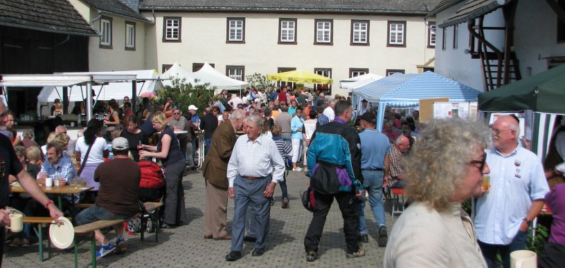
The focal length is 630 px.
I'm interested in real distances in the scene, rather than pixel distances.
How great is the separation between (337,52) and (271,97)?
7.90 meters

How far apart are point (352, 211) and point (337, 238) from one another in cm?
161

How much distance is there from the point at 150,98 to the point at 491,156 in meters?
19.0

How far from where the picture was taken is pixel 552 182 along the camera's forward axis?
7.33 meters

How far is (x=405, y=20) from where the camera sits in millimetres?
39077

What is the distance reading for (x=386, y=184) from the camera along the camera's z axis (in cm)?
955

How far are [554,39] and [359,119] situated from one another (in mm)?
6148

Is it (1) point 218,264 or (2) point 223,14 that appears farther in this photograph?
(2) point 223,14

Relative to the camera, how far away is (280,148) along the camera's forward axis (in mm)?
12135

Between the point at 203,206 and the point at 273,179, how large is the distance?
13.3 ft

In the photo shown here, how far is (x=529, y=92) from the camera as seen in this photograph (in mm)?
7904

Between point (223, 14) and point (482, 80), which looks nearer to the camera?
point (482, 80)

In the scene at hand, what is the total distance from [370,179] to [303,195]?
138 cm

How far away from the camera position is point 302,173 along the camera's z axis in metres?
17.0

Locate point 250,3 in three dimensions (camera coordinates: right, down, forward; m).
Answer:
(-1.98, -8.24, 39.35)

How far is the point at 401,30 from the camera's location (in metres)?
39.3

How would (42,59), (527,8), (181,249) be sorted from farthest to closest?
(42,59) → (527,8) → (181,249)

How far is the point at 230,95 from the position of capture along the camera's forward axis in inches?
1262

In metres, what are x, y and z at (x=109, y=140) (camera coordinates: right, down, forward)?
(-3.83, 0.15, 13.86)

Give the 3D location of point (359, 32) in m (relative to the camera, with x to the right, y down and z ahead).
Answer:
(4.85, -6.37, 39.31)

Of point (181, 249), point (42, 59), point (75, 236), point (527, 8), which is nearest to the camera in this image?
point (75, 236)

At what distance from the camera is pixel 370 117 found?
8947 millimetres

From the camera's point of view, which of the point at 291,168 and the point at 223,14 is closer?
the point at 291,168
